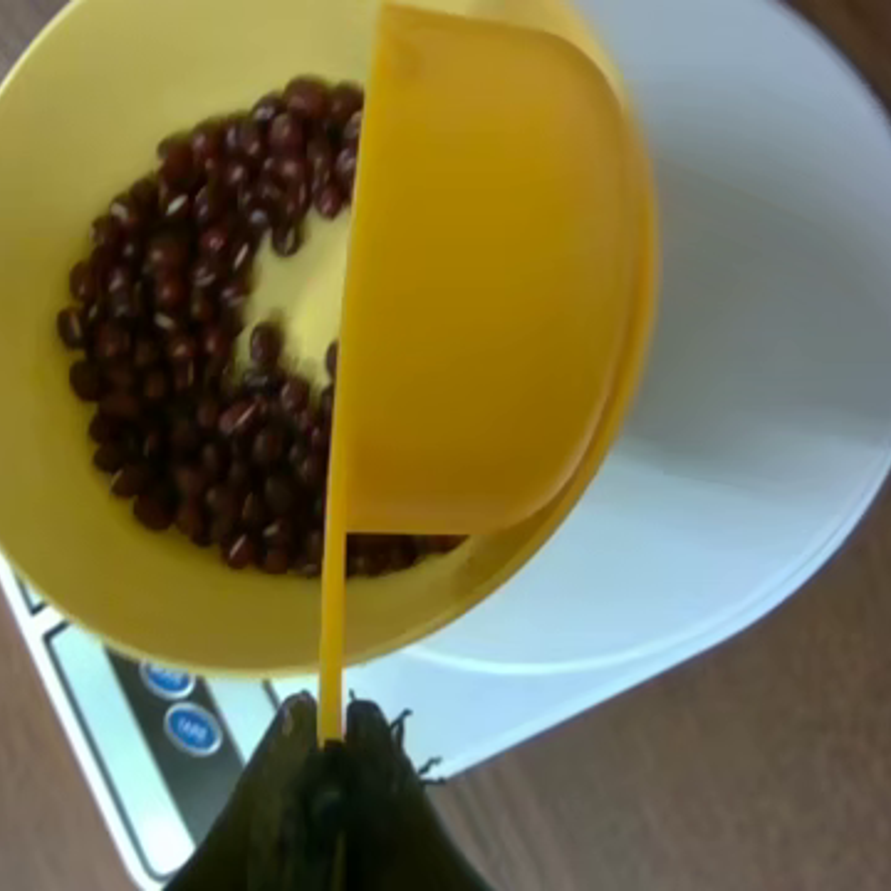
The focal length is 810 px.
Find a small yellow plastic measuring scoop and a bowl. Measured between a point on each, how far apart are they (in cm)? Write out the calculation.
Small yellow plastic measuring scoop: pixel (498, 236), depth ≈ 9.9 cm
Bowl: pixel (139, 65), depth ≈ 14.3 cm
Difference in the image plane ≈ 6.9 cm
Depth difference = 14.3 - 9.9 = 4.4 cm
Straight-line distance = sqrt(difference in the image plane^2 + depth difference^2) = sqrt(6.9^2 + 4.4^2) = 8.2 cm
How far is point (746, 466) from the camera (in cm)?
13.9
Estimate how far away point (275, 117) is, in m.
0.15
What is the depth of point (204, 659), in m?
0.12
